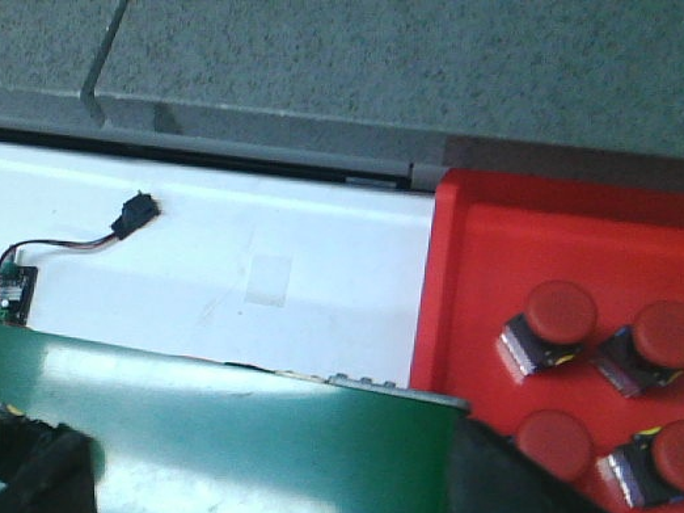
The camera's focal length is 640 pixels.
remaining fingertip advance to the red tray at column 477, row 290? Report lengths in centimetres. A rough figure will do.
Approx. 33 centimetres.

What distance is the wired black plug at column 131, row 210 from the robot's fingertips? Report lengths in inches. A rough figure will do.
Approx. 17 inches.

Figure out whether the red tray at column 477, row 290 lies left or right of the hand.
Right.

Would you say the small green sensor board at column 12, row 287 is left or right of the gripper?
Left.

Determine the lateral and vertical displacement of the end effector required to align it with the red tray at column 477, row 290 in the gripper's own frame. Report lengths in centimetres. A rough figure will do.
Right 14 centimetres and down 8 centimetres.

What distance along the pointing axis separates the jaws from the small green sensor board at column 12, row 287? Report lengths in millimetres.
Approx. 375 millimetres.

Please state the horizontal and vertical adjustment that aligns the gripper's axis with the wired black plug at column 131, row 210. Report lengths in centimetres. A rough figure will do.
Left 11 centimetres and down 4 centimetres.

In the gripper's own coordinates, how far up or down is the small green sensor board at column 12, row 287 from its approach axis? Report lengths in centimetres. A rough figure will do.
Down 10 centimetres.

